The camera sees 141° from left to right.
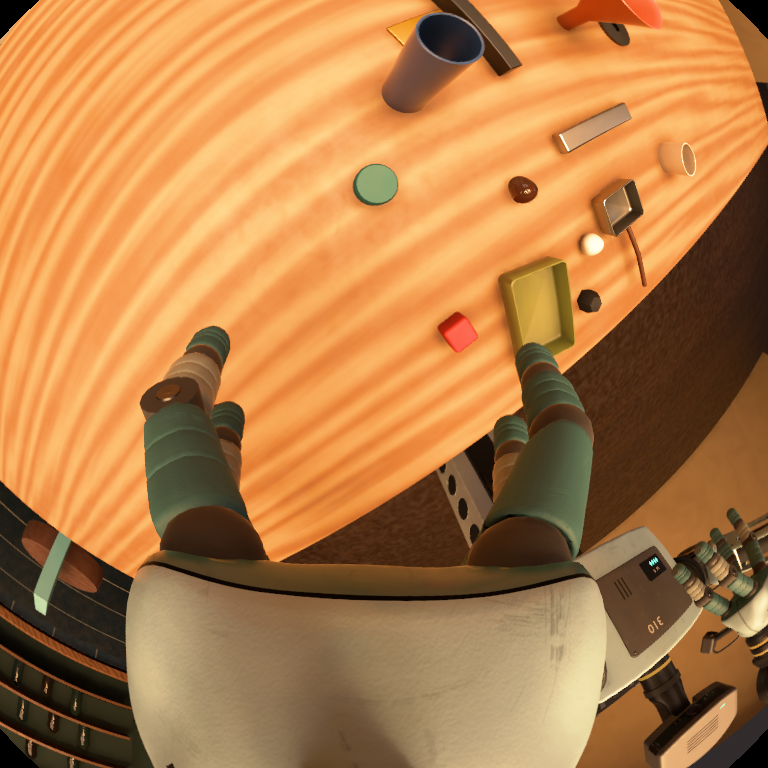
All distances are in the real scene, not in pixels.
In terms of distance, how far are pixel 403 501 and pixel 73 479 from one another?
158.3 cm

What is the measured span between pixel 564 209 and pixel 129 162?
0.530 m

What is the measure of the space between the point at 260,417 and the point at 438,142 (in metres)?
0.396

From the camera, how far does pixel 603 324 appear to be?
0.418 meters

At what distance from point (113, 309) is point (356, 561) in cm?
218.6

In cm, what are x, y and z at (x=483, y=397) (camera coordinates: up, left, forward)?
(-2.0, -14.6, 44.0)

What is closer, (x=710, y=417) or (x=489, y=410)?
(x=489, y=410)

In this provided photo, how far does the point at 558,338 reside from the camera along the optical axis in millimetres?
407

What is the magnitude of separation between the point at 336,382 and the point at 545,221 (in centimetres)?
34.0

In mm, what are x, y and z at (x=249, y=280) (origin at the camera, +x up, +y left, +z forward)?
(111, 145, 301)

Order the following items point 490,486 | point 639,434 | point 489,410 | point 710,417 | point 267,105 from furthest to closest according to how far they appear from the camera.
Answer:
point 710,417 → point 639,434 → point 490,486 → point 489,410 → point 267,105

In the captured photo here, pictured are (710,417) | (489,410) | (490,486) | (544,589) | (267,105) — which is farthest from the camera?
(710,417)

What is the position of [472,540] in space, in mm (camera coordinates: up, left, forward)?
(-369, -209, 650)

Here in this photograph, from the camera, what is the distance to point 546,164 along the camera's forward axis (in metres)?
0.282

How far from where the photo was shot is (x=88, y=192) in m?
0.193

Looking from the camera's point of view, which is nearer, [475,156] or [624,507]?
[475,156]

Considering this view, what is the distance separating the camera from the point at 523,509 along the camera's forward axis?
47mm

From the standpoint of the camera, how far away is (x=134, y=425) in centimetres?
35.3

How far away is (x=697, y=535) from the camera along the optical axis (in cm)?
216.8

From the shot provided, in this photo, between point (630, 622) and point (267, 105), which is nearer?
point (267, 105)

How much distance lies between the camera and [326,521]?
0.519m

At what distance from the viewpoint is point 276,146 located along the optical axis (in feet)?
0.772

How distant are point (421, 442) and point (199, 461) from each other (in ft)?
1.398
